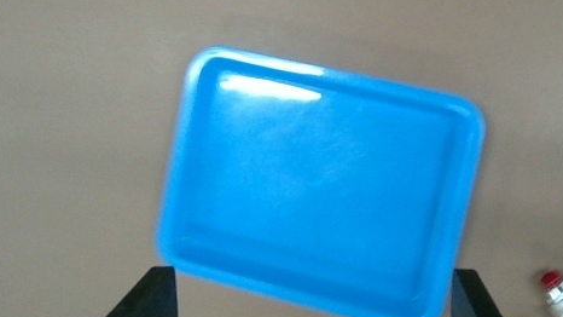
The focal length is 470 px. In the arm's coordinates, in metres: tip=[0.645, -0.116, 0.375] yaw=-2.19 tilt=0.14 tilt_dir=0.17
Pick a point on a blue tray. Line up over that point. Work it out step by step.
Blue tray: at (319, 185)
Spot straight below the gripper: (367, 174)
Gap right in the image ≈ -0.057 m
Gap up in the image ≈ -0.013 m
Image right, in the arm's axes = (cos(yaw), sin(yaw)) = (cos(-2.19), sin(-2.19)) = (-0.580, -0.814)
Image up, in the arm's axes = (-sin(yaw), cos(yaw)) = (0.814, -0.580)
Move = gap right · image right + gap up · image up = -0.057 · (-0.580, -0.814) + (-0.013) · (0.814, -0.580) = (0.022, 0.054) m
Goal = tip + move = (0.645, -0.116) + (0.022, 0.054) = (0.667, -0.062) m
Distance to move = √(0.022² + 0.054²) = 0.058 m
Already lined up (within 0.02 m)? 0.058 ≥ 0.02, so no
